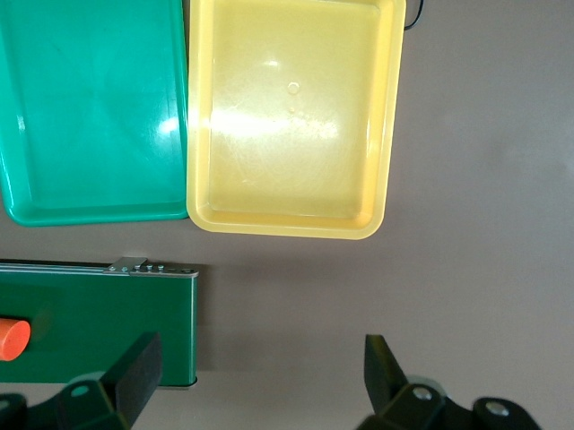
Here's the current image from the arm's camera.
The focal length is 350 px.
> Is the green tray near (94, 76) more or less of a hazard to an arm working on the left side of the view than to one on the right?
More.
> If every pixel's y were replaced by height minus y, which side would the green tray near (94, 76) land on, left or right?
Left.
